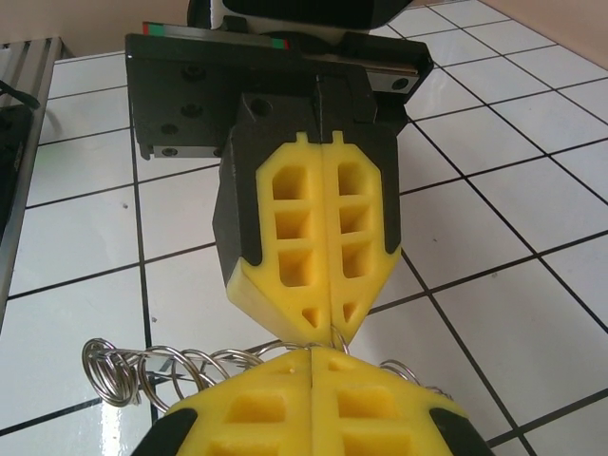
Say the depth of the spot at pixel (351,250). Estimated at 11.3 cm.
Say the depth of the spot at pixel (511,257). Estimated at 29.8 cm.
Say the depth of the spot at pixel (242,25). Estimated at 11.1 cm.
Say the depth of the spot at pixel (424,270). Estimated at 29.1 cm.
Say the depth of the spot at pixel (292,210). Estimated at 10.4 cm.
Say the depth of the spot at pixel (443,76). Estimated at 48.6 cm.
